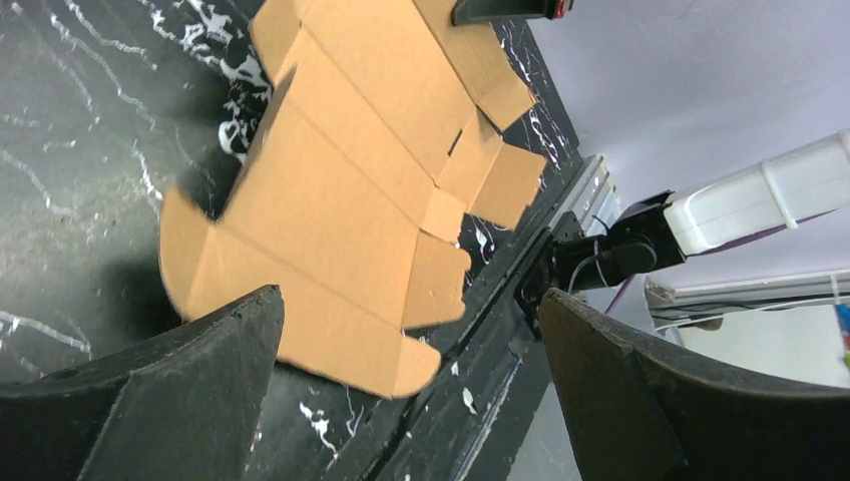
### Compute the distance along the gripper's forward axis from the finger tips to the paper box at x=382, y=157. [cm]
18.6 centimetres

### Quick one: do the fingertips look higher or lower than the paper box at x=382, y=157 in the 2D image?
lower

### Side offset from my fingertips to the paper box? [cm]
left by 2.5 centimetres

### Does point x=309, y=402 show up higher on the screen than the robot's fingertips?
no

